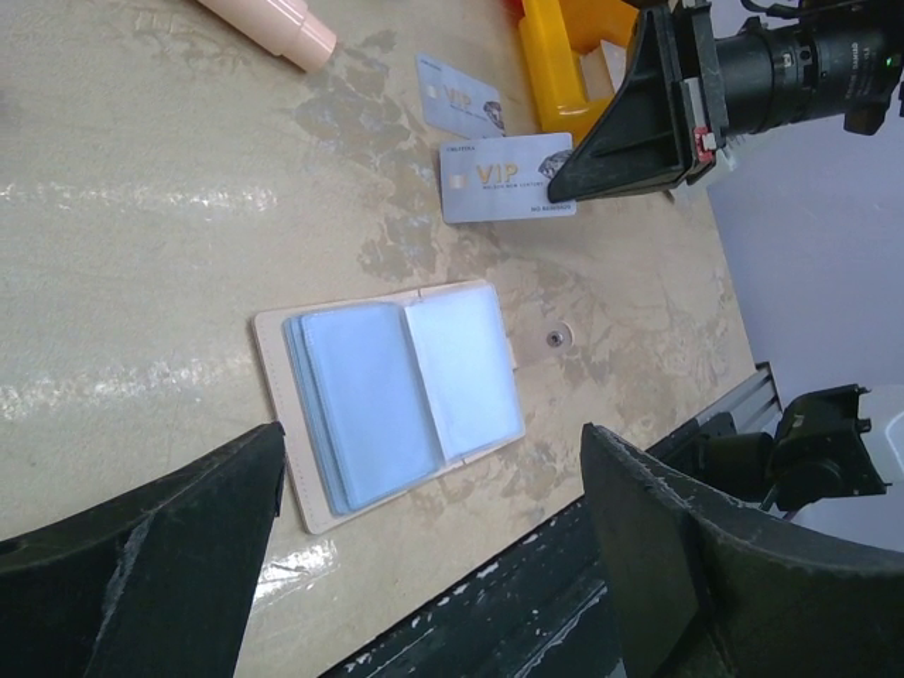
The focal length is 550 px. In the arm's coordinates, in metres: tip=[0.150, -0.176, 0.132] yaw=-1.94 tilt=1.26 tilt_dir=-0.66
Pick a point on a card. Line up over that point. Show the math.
Card: at (459, 105)
Where the gripper would land: (244, 465)
Gap right in the picture ≈ 0.123 m
Gap up in the picture ≈ 0.259 m
Picture right, in the arm's axes = (cos(yaw), sin(yaw)) = (cos(-1.94), sin(-1.94)) = (-0.361, -0.933)
Picture up, in the arm's axes = (-sin(yaw), cos(yaw)) = (0.933, -0.361)
Move = gap right × picture right + gap up × picture up = 0.123 × (-0.361, -0.933) + 0.259 × (0.933, -0.361) = (0.197, -0.208) m
Target = tip + move = (0.150, -0.176) + (0.197, -0.208) = (0.347, -0.384) m
Length of the move = √(0.197² + (-0.208)²) = 0.286 m
Lined up before the move (within 0.02 m)? 0.286 ≥ 0.02, so no
